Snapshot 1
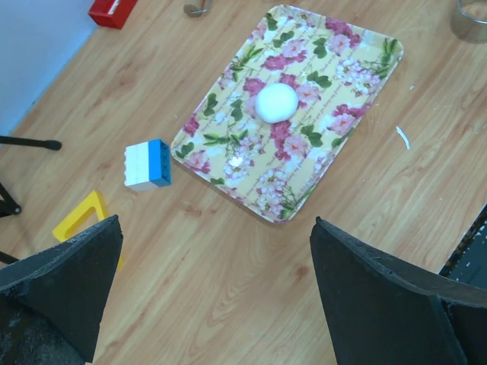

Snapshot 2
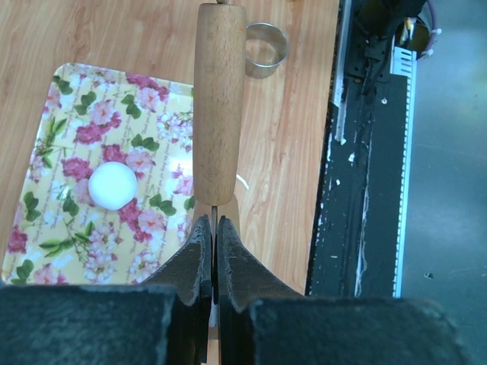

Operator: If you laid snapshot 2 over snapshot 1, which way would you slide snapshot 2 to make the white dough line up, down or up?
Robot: up
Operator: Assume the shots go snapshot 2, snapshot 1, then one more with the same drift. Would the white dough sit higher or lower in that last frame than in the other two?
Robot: higher
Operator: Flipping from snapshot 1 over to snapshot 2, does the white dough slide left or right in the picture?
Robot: left
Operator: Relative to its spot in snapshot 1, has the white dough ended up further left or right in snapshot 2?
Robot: left
